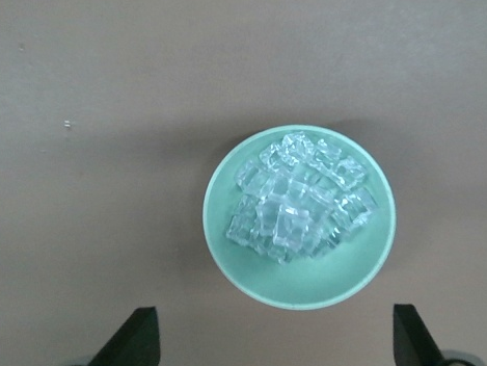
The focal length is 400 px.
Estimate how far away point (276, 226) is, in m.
0.303
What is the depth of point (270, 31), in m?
0.306
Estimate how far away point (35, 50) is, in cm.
31.5
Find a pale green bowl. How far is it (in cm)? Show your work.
Pixel: (305, 284)
Opposite edges: (204, 217), (395, 217)
Size in the image = 395 - 204 = 191 px
Actual size ≈ 13.1 cm
Depth = focal length · actual size / size in the image = 400 · 13.1 / 191 = 27.4 cm
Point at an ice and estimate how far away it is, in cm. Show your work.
Pixel: (349, 175)
Opposite edges: (338, 163), (359, 184)
Size in the image = √((359 - 338)² + (184 - 163)²) = 30 px
Actual size ≈ 2.2 cm
Depth = focal length · actual size / size in the image = 400 · 2.2 / 30 = 29.3 cm
